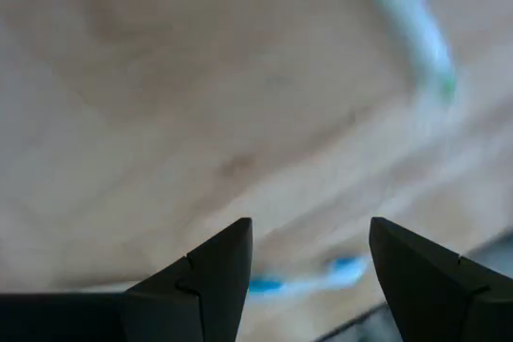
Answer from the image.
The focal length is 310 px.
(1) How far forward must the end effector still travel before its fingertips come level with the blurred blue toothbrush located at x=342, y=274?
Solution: Roughly 119 mm
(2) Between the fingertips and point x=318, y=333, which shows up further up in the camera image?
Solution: The fingertips
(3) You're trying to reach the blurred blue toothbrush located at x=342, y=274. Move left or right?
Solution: Right
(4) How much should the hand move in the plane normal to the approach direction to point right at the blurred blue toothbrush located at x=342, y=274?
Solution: 41 mm right / 113 mm down
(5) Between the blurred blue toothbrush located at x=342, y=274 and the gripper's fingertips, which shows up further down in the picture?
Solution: The blurred blue toothbrush located at x=342, y=274
